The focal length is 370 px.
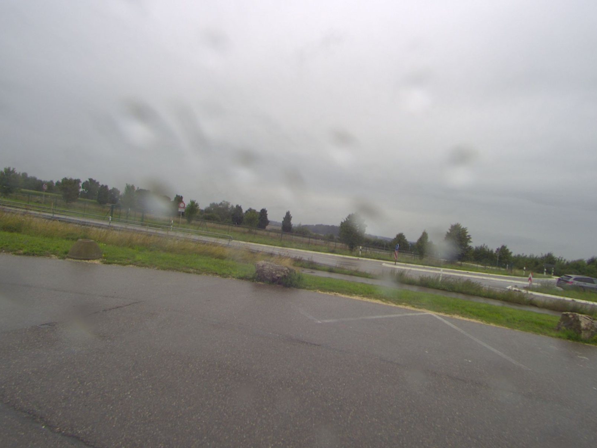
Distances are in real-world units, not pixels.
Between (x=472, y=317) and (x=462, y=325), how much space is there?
116cm

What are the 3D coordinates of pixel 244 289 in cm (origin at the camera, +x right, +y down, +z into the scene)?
(-114, 134, 787)

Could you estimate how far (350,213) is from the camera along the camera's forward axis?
142ft

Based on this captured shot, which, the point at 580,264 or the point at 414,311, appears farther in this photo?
the point at 580,264

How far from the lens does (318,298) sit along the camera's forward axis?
7.77 meters

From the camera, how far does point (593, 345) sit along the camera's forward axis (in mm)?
6636

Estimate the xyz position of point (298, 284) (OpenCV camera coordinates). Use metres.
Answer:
(0.01, 1.40, 8.87)

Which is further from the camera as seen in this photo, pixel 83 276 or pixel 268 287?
pixel 268 287

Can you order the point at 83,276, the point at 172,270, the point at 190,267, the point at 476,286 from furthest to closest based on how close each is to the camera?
the point at 476,286, the point at 190,267, the point at 172,270, the point at 83,276

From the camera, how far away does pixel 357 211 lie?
4367 centimetres

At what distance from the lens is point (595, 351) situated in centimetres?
616

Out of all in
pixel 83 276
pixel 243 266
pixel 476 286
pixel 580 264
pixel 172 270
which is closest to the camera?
pixel 83 276

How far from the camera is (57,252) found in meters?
8.95

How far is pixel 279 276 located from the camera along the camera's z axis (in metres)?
8.69

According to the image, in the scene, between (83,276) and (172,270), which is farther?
(172,270)

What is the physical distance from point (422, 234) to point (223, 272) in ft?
195

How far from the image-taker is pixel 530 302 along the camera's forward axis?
19.1 m

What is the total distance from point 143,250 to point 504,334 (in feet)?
31.9

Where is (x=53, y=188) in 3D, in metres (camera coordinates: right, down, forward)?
(-24.70, -3.41, 37.73)

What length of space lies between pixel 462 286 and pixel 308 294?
1580 cm

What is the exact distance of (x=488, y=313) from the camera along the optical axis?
8.58 meters

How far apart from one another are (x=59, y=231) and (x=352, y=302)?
933cm

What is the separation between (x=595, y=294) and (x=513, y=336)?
27.2 m
